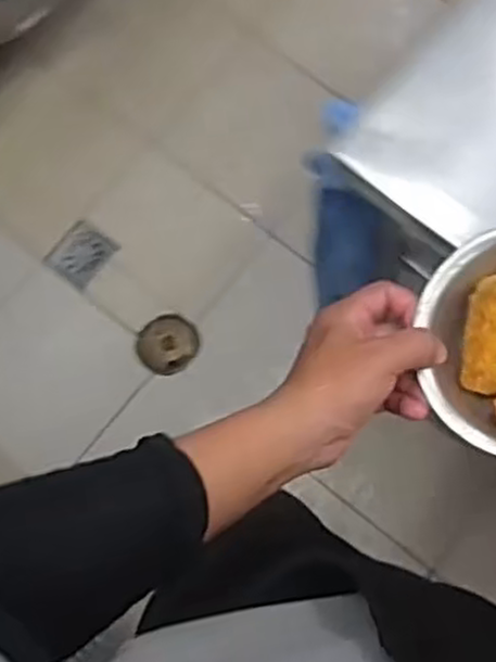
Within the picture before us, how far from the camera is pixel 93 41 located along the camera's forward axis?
5.333 feet

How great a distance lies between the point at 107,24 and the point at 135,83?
0.121 metres

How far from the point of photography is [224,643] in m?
0.373

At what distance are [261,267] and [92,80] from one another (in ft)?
1.633

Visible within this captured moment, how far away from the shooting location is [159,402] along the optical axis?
1.469 metres

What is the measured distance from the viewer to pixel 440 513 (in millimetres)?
1437

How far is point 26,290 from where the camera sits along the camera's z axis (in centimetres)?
155.7

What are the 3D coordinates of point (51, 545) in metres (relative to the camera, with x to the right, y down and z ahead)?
(-0.090, 0.101, 0.407)

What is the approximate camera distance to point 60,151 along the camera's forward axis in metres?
1.629

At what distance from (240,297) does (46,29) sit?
2.116 ft

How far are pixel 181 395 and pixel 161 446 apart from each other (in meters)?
1.023

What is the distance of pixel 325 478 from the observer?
4.854 ft

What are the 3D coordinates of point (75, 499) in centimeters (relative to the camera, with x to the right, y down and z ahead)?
(-8.2, 8.3, 42.2)

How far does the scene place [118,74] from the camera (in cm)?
161.9

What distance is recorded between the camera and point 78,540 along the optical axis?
41.8cm

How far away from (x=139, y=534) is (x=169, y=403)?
1.031 meters

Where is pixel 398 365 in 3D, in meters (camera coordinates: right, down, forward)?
(0.094, 0.021, 0.493)

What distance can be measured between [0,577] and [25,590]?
14 millimetres
